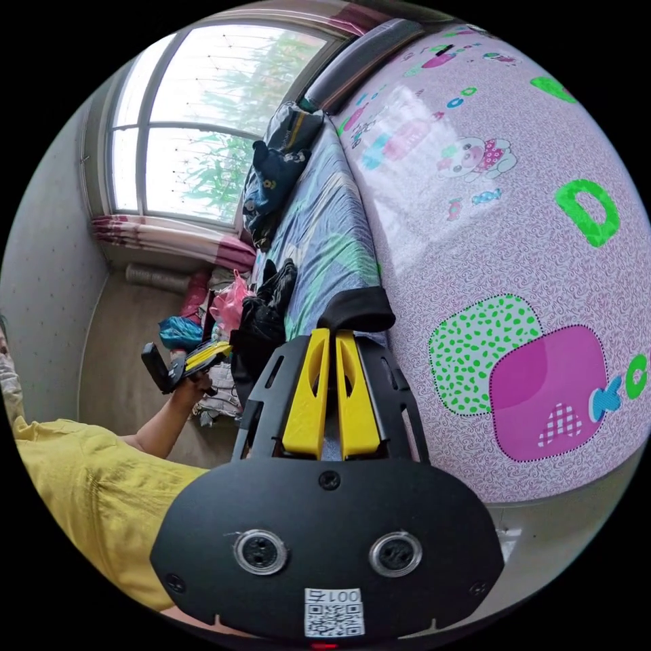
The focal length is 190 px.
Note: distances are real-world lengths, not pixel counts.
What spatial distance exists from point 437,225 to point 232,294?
3.950ft

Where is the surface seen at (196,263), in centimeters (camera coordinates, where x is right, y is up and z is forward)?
(-167.6, 87.8, 203.2)

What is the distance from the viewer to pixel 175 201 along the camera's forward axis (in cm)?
156.3

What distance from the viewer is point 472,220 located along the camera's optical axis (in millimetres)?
191

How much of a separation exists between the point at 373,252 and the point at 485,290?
8.60 inches

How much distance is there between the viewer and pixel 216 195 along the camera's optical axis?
67.11 inches

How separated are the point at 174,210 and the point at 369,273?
9.059 feet

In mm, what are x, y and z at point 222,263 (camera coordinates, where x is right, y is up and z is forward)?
(-1240, 810, 1988)

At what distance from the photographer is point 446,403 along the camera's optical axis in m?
0.20

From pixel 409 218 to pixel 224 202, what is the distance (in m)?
2.46

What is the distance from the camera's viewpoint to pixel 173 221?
158.9 cm

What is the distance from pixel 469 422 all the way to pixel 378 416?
19.9 centimetres

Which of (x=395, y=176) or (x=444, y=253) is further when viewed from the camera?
(x=395, y=176)

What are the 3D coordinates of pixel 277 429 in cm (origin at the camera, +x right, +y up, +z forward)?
(-1.8, -3.6, 6.4)

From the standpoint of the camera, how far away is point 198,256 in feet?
6.08

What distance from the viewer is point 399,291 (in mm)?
298

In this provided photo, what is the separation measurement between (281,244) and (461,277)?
825 millimetres

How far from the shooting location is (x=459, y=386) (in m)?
0.20

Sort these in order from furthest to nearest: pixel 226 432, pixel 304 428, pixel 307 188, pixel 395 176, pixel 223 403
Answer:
1. pixel 226 432
2. pixel 223 403
3. pixel 307 188
4. pixel 395 176
5. pixel 304 428

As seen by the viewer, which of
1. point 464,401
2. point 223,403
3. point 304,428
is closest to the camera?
point 304,428

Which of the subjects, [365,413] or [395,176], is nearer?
[365,413]

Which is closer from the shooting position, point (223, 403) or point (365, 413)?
point (365, 413)

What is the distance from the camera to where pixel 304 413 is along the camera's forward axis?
0.07m
